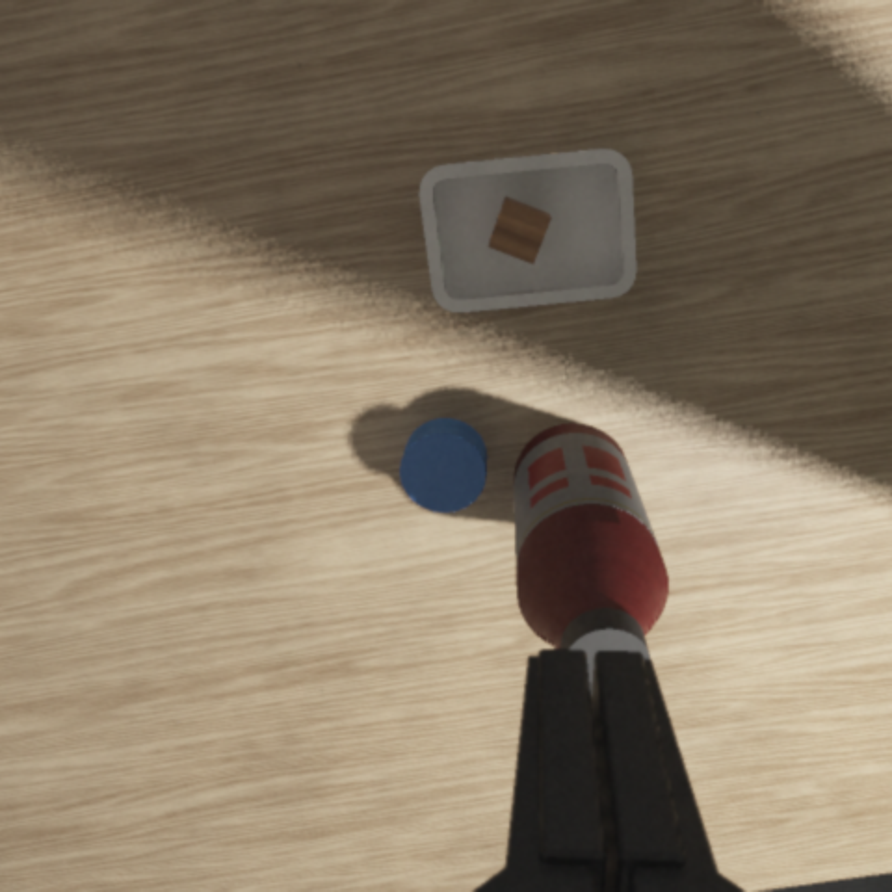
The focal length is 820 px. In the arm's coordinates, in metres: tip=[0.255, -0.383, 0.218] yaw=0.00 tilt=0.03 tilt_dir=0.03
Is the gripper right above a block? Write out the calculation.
Block: pixel (519, 231)
Spot straight below the gripper: (530, 299)
Error right in the picture ≈ -0.007 m
Error up in the picture ≈ 0.032 m
Picture right, in the arm's axes = (cos(yaw), sin(yaw)) = (cos(0.00), sin(0.00)) = (1.000, 0.000)
Picture up, in the arm's axes = (-sin(yaw), cos(yaw)) = (0.000, 1.000)
Move = error right × picture right + error up × picture up = -0.007 × (1.000, 0.000) + 0.032 × (0.000, 1.000) = (-0.007, 0.032) m
Target = tip + move = (0.255, -0.383) + (-0.007, 0.032) = (0.248, -0.351) m
Distance to move = √((-0.007)² + 0.032²) = 0.033 m
Lined up (within 0.02 m)? 0.033 ≥ 0.02, so no
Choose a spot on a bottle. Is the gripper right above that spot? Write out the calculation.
Bottle: pixel (584, 545)
Spot straight below the gripper: (530, 299)
Error right in the picture ≈ 0.019 m
Error up in the picture ≈ -0.070 m
Picture right, in the arm's axes = (cos(yaw), sin(yaw)) = (cos(0.00), sin(0.00)) = (1.000, 0.000)
Picture up, in the arm's axes = (-sin(yaw), cos(yaw)) = (0.000, 1.000)
Move = error right × picture right + error up × picture up = 0.019 × (1.000, 0.000) + (-0.070) × (0.000, 1.000) = (0.019, -0.070) m
Target = tip + move = (0.255, -0.383) + (0.019, -0.070) = (0.274, -0.453) m
Distance to move = √(0.019² + (-0.070)²) = 0.073 m
Lined up (within 0.02 m)? 0.073 ≥ 0.02, so no
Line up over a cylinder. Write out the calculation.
Cylinder: pixel (445, 465)
Spot straight below the gripper: (530, 299)
Error right in the picture ≈ -0.039 m
Error up in the picture ≈ -0.080 m
Picture right, in the arm's axes = (cos(yaw), sin(yaw)) = (cos(0.00), sin(0.00)) = (1.000, 0.000)
Picture up, in the arm's axes = (-sin(yaw), cos(yaw)) = (0.000, 1.000)
Move = error right × picture right + error up × picture up = -0.039 × (1.000, 0.000) + (-0.080) × (0.000, 1.000) = (-0.039, -0.080) m
Target = tip + move = (0.255, -0.383) + (-0.039, -0.080) = (0.216, -0.463) m
Distance to move = √((-0.039)² + (-0.080)²) = 0.089 m
Lined up to begin with (within 0.02 m)? 0.089 ≥ 0.02, so no
